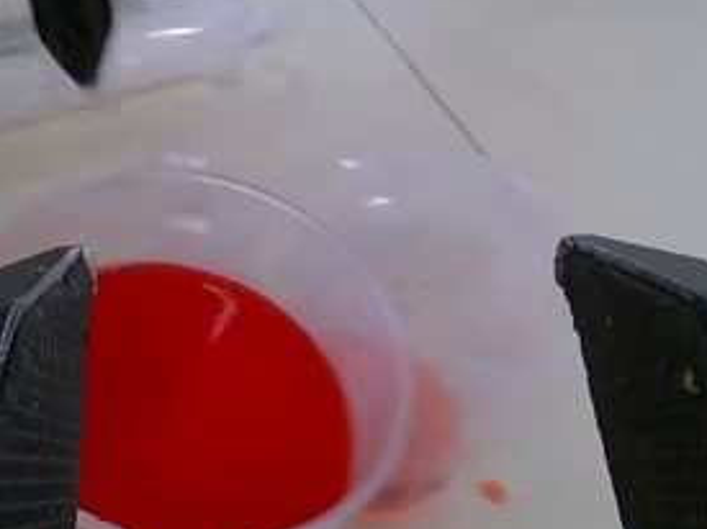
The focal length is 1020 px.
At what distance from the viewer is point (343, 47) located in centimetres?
46.5

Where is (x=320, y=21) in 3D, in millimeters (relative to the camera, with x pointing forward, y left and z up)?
(475, 16, 114)

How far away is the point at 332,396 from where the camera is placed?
25.5 centimetres

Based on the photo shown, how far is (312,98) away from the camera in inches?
16.97

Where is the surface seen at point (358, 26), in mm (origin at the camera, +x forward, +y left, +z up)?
(481, -2, 112)

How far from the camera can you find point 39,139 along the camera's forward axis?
0.36m

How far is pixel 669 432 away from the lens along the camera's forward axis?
0.08 m

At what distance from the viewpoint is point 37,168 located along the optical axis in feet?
1.14

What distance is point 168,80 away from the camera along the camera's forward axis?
40.7 cm

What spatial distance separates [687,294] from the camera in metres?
0.08

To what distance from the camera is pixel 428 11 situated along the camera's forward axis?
19.98 inches
